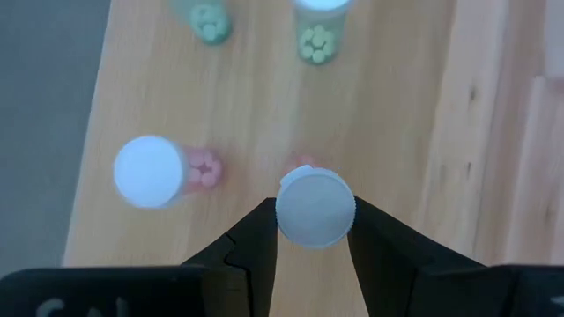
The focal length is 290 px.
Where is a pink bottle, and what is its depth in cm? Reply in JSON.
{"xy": [315, 205], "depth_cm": 9.1}
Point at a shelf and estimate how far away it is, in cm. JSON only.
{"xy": [397, 114], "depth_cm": 15.6}
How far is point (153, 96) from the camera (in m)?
0.164
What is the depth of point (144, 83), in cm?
16.4
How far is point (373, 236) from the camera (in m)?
0.079
